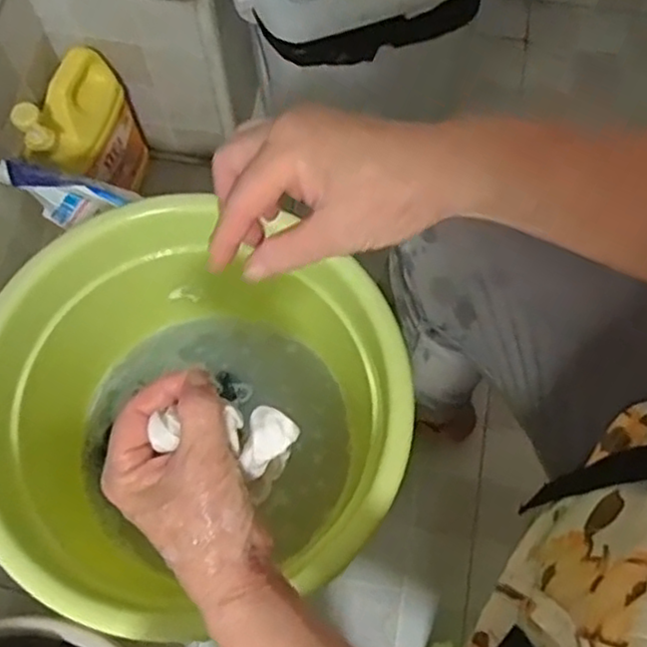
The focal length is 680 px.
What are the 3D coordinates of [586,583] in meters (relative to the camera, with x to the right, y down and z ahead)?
(0.144, 0.142, 0.367)

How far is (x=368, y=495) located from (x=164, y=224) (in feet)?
0.96

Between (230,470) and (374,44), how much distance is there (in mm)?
523

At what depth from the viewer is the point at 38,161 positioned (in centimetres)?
77.8

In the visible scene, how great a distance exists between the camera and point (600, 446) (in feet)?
1.49

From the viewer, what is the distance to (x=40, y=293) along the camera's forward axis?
0.58 metres

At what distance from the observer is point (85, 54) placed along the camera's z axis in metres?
0.79

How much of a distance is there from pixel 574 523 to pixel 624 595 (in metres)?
0.08

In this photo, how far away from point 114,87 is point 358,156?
0.63 m

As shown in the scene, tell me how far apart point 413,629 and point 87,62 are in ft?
2.44

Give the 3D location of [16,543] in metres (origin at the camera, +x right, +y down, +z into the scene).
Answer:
(-0.228, 0.164, 0.503)

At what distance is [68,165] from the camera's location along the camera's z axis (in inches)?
31.37

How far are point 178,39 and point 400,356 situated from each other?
1.551 ft

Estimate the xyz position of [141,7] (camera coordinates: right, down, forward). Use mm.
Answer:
(-198, -342, 755)

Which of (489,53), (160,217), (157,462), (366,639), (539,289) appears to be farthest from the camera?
(489,53)

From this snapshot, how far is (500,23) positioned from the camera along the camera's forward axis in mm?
1069

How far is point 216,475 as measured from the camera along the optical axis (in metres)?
0.34

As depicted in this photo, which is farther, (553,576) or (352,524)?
(352,524)

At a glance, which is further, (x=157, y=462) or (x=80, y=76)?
(x=80, y=76)

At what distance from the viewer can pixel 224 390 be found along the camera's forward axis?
0.74 m

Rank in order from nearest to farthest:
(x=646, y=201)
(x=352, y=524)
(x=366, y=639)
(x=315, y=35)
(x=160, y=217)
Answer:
(x=646, y=201) → (x=352, y=524) → (x=160, y=217) → (x=315, y=35) → (x=366, y=639)

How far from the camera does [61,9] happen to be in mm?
783

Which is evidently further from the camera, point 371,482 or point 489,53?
point 489,53
